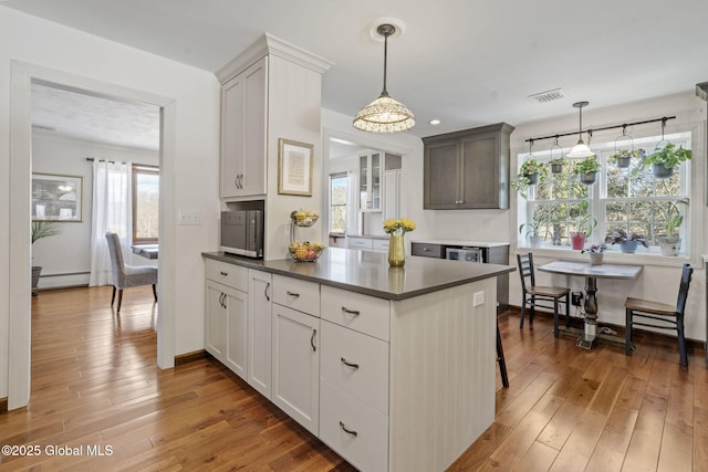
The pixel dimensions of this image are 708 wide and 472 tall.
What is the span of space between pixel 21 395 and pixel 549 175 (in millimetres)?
5419

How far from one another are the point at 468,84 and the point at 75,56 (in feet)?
10.2

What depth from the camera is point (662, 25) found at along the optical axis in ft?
7.25

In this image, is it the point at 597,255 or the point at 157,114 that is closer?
the point at 597,255

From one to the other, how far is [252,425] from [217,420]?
23 centimetres

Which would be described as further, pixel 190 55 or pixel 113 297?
pixel 113 297

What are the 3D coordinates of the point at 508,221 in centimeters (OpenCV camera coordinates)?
(210, -20, 462)

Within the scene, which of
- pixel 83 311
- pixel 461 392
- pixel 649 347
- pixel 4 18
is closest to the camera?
pixel 461 392

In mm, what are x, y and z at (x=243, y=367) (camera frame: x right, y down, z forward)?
(-769, 920, 2371)

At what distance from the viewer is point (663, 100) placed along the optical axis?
3512mm

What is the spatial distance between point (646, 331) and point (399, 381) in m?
3.71

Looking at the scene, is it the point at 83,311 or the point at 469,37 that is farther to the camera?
the point at 83,311

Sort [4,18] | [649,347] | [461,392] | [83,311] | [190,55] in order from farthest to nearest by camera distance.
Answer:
[83,311] > [649,347] > [190,55] > [4,18] > [461,392]

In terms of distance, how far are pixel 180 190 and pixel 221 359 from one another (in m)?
1.40

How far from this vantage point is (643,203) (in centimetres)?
376

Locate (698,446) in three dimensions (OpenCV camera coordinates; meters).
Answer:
(1.86, 1.14, 1.83)

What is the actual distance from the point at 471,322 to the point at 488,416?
640mm

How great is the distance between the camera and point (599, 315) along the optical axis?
155 inches

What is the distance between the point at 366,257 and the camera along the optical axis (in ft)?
8.82

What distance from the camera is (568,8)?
2041 millimetres

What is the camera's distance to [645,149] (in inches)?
146

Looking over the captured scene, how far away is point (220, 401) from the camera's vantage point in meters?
2.25

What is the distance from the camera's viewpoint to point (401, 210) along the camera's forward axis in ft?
17.0
